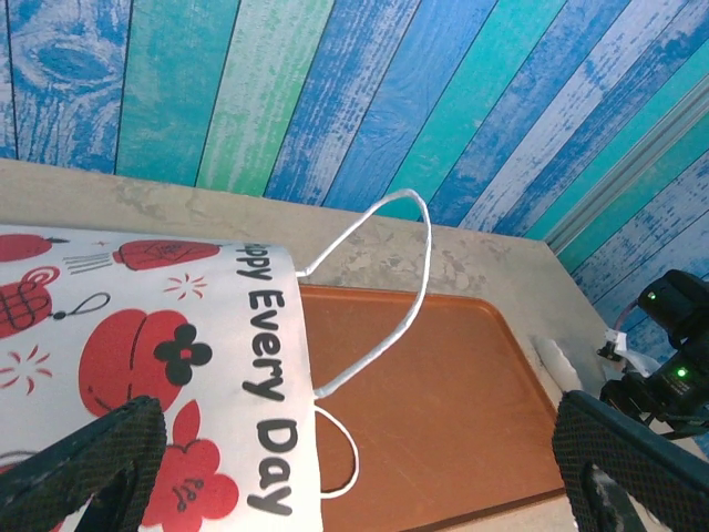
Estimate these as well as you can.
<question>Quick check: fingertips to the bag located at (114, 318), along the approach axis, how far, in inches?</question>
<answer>4.2</answer>
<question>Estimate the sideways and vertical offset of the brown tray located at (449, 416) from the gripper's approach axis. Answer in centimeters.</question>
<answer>right 10.0, down 28.9</answer>
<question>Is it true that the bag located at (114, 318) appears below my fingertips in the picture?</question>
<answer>No.</answer>
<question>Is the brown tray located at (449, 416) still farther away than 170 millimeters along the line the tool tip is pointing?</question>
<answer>Yes.</answer>
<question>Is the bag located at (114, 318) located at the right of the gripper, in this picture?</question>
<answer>No.</answer>
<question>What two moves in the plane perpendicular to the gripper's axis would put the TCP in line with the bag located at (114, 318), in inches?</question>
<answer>left 4.8, down 1.8</answer>
